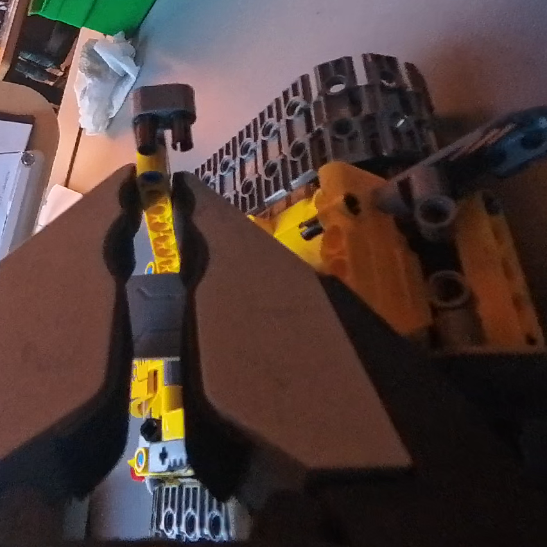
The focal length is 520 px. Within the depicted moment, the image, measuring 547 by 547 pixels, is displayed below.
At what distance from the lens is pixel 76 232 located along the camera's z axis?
9.8 cm

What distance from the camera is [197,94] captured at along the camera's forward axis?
0.334 metres

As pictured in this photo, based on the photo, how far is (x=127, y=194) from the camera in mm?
114

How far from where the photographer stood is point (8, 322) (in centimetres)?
7.7

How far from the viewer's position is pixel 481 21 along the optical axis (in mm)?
179

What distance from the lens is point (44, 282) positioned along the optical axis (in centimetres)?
8.6

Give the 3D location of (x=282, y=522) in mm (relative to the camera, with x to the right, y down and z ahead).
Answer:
(-1, 27, 62)

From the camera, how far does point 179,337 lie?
0.133 m

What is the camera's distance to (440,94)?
0.608ft

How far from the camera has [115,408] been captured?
74 mm
